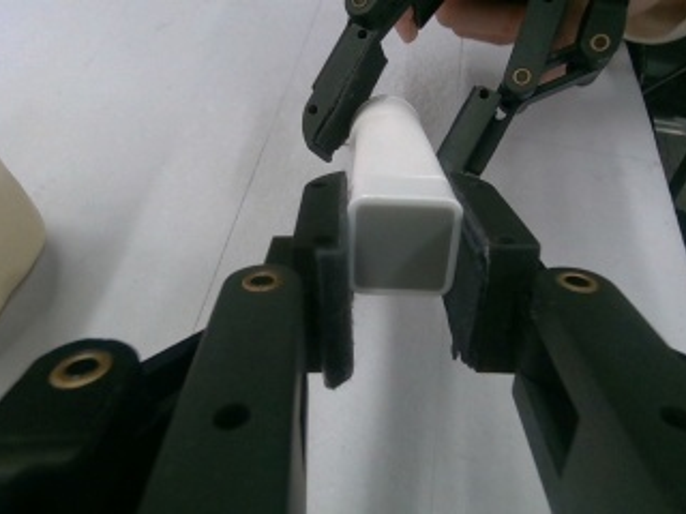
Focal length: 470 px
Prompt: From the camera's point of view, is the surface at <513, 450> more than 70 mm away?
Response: Yep

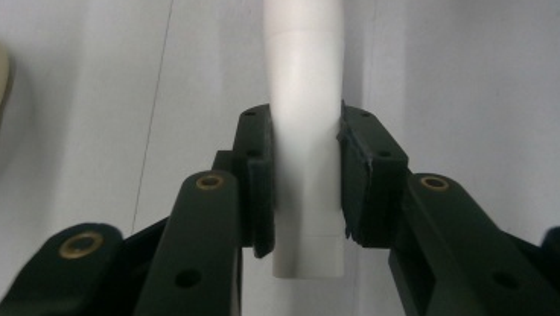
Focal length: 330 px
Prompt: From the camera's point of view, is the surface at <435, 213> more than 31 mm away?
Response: Yep

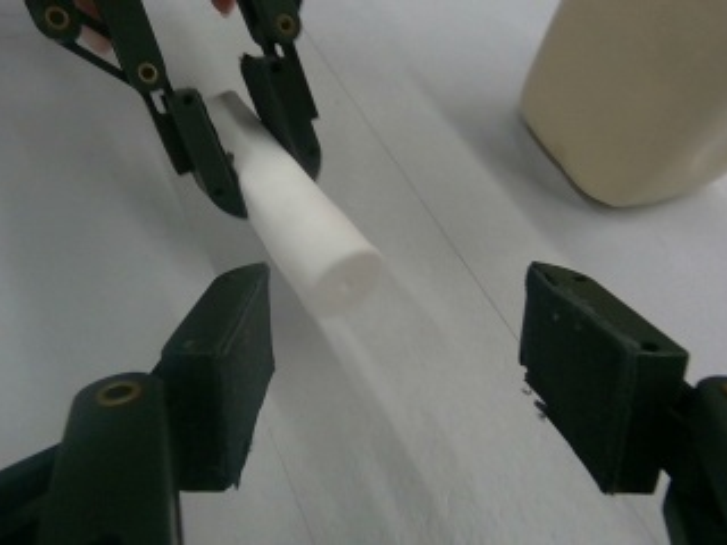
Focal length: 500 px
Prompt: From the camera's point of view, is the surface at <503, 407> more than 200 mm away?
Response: Nope

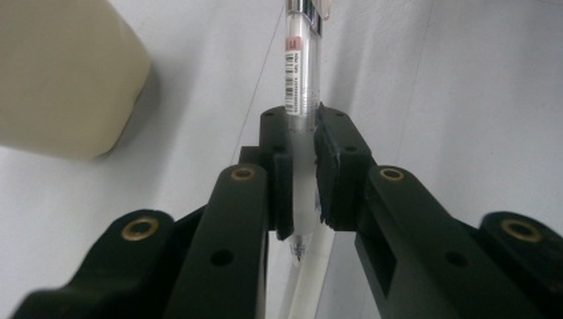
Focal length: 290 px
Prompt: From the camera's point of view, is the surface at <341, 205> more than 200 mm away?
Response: Nope

